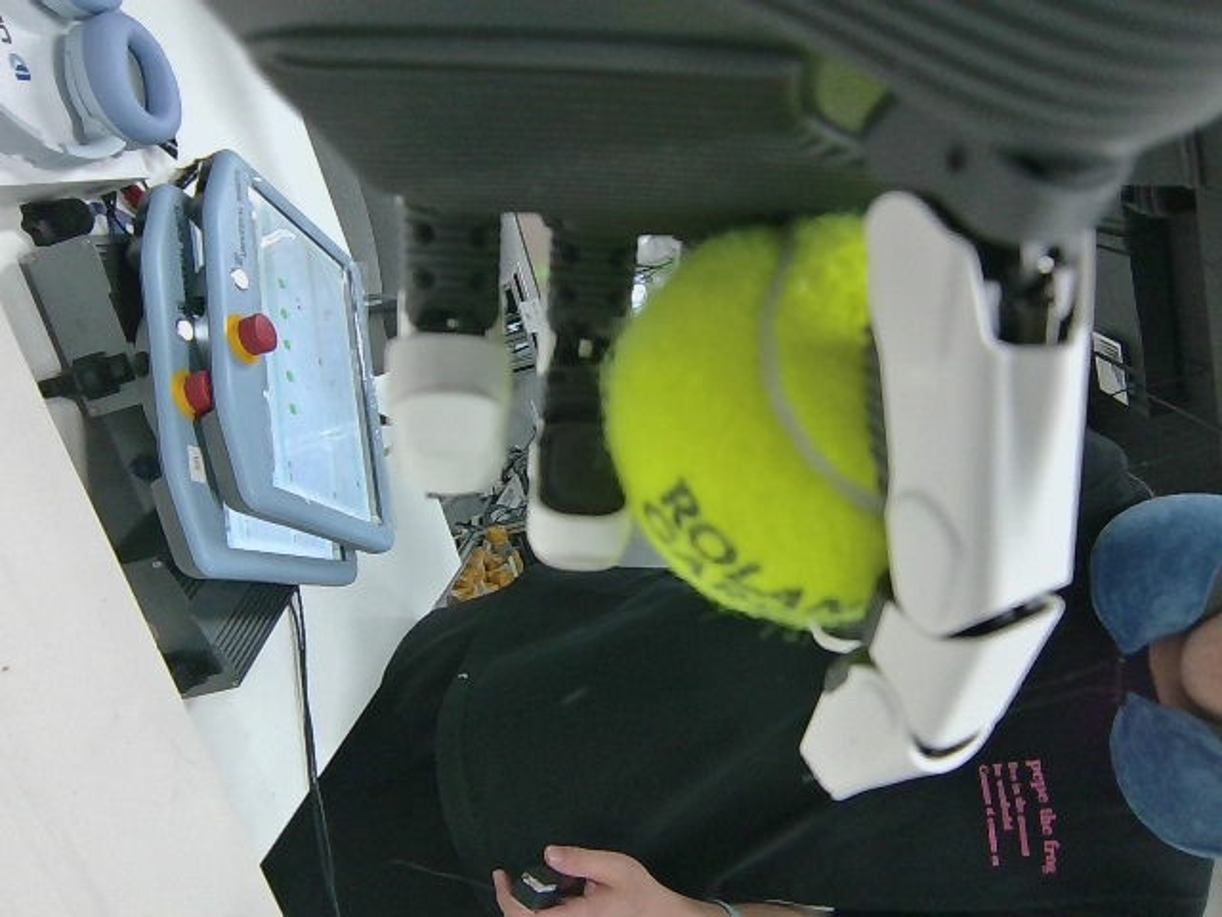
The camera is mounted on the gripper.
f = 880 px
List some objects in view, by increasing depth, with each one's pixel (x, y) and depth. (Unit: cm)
1. blue headphones: [119, 81]; 57.1 cm
2. black t-shirt: [619, 709]; 83.9 cm

